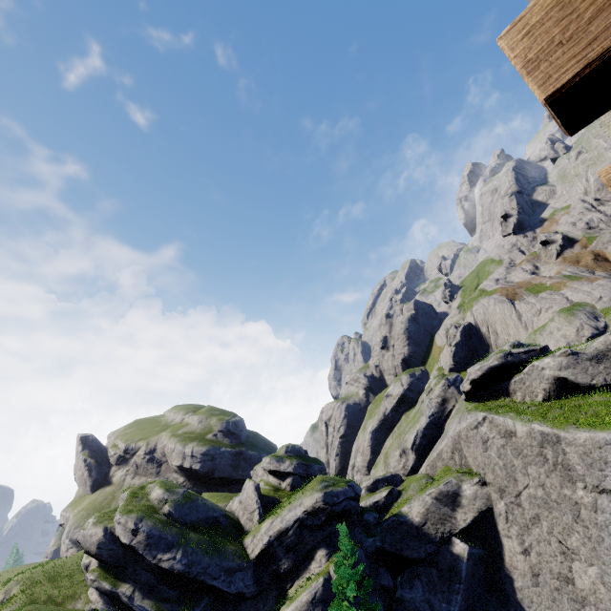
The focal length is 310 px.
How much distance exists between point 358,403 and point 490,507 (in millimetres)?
44488

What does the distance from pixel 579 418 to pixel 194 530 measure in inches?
1388

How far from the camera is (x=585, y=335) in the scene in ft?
127

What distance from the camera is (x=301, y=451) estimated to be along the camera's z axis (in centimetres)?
4316

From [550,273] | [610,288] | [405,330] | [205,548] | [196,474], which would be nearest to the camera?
[205,548]

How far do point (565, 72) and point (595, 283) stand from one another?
63532 mm

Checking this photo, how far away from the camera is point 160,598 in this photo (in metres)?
27.9

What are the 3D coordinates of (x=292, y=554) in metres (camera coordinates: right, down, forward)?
(-1.18, 22.72, 27.91)

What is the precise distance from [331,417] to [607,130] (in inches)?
2766

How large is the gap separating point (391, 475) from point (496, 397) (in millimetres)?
15703

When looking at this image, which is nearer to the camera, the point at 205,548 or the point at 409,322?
the point at 205,548

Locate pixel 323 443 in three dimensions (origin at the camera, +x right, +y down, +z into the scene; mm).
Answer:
(4148, 32400, 71750)

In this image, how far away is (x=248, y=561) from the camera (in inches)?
1125

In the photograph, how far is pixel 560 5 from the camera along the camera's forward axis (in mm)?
1212

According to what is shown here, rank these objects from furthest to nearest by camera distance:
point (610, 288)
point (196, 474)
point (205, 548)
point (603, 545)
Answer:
point (196, 474) > point (610, 288) > point (205, 548) > point (603, 545)

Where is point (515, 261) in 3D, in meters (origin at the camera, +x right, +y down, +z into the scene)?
(50.80, -10.76, 74.06)

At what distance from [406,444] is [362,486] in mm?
10218

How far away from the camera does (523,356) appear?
1294 inches

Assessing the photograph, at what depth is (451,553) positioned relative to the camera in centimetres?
2872

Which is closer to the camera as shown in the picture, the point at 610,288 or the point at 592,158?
the point at 610,288

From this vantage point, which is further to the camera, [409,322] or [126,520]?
[409,322]

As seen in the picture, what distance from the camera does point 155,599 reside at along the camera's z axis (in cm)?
2770

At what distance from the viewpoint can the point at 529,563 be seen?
85.3 ft
